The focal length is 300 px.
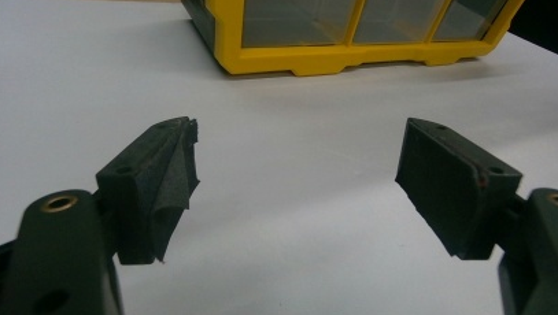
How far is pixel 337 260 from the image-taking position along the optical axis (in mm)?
151

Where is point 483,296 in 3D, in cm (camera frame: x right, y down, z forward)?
(10.5, 7.1, 15.0)

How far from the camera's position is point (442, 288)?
149mm

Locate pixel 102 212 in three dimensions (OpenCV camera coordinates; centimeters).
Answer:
(-4.2, 1.3, 7.1)

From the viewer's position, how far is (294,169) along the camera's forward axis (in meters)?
0.194

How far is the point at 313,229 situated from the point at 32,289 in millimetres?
130

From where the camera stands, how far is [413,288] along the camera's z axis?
0.481ft

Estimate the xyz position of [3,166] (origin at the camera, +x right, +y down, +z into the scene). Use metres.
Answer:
(-0.145, 0.005, 0.158)

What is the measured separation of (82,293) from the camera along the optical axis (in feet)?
0.154

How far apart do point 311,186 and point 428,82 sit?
231mm

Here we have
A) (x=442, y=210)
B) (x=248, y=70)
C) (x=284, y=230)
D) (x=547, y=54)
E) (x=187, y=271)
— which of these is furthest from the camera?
(x=547, y=54)

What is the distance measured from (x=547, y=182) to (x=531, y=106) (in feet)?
0.492

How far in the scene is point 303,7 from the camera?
25.5 centimetres

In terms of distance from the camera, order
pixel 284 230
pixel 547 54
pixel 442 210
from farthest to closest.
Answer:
pixel 547 54
pixel 284 230
pixel 442 210

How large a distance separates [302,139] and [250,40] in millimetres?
103

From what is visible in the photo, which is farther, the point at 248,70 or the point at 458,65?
the point at 458,65

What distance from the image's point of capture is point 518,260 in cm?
6.6

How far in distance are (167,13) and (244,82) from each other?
0.559ft

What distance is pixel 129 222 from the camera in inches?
2.82

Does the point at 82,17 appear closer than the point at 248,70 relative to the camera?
No

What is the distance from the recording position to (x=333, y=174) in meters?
0.197

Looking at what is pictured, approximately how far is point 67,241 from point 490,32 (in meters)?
0.499

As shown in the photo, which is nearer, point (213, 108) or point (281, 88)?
point (213, 108)
